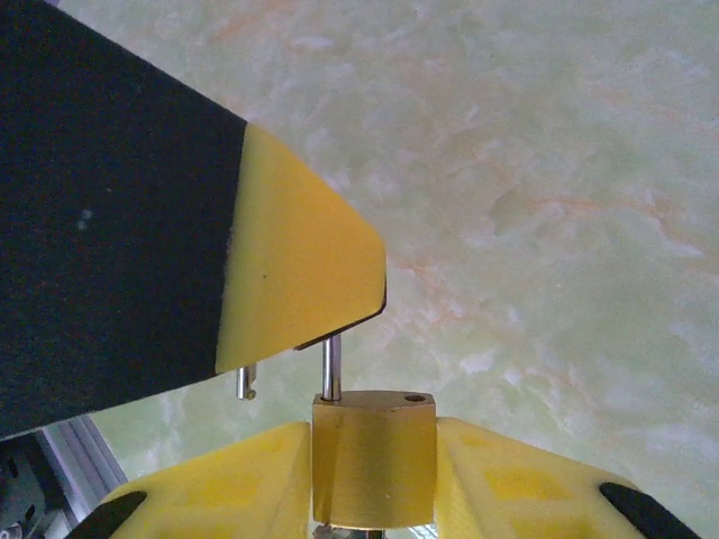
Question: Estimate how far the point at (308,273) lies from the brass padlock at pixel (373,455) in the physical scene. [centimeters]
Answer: Approx. 3.7 cm

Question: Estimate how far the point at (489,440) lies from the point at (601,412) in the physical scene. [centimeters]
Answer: Approx. 10.6 cm

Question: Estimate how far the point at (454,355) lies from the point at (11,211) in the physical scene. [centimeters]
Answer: Approx. 16.2 cm

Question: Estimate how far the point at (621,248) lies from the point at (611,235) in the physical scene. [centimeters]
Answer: Approx. 0.6 cm

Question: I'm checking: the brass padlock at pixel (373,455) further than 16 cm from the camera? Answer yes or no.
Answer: No

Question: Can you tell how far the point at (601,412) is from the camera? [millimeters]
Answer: Approx. 159 mm

